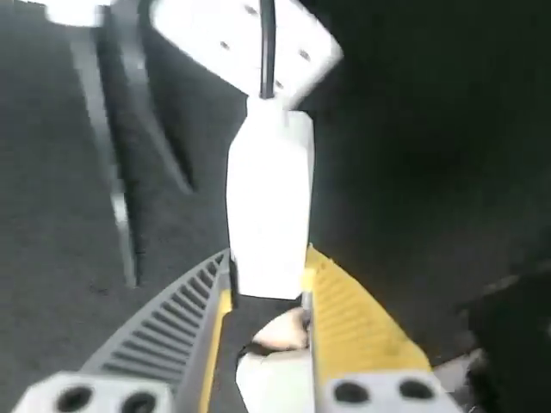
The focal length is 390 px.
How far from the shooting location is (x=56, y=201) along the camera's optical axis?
0.566 feet

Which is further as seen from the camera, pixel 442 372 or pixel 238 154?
pixel 442 372

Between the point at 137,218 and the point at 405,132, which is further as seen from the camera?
the point at 137,218

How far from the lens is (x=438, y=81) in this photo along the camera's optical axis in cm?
14.4

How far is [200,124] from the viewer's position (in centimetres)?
15.3

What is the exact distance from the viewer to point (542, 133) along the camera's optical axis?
6.24 inches

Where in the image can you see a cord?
(267, 43)

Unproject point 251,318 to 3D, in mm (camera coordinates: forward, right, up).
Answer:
(228, -8, -68)

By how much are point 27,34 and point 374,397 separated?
14.9cm

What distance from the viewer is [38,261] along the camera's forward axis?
0.638 feet

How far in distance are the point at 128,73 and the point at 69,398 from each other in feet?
0.35

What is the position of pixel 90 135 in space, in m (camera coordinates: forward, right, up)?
(0.154, -0.069, 0.026)

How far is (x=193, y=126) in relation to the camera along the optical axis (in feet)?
0.50

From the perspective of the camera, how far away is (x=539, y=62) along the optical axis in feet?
0.46

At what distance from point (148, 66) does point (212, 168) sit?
4.6 centimetres

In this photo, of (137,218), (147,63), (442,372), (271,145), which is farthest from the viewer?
(442,372)

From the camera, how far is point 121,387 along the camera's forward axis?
72mm

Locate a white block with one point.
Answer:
[207, 31]

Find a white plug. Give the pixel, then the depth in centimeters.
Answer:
[267,190], 10.6 centimeters

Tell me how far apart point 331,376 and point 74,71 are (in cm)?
13.0
